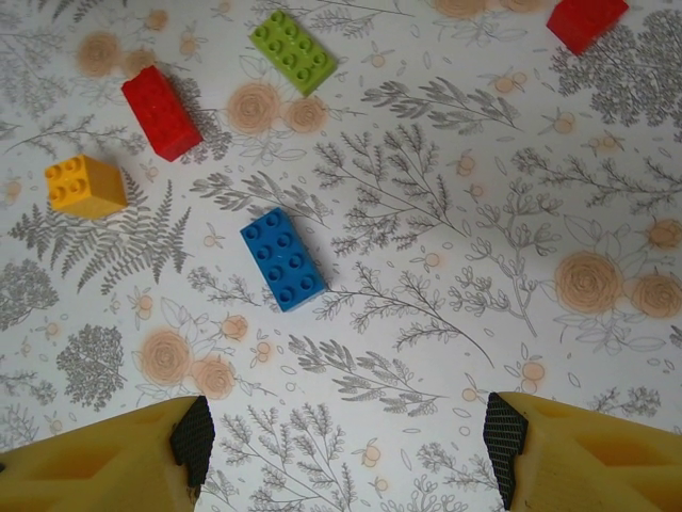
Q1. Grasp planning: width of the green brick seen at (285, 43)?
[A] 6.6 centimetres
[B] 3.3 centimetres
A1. [B] 3.3 centimetres

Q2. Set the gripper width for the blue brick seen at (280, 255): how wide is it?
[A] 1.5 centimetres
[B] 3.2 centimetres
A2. [B] 3.2 centimetres

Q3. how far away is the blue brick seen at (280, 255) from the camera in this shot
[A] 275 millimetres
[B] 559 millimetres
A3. [A] 275 millimetres

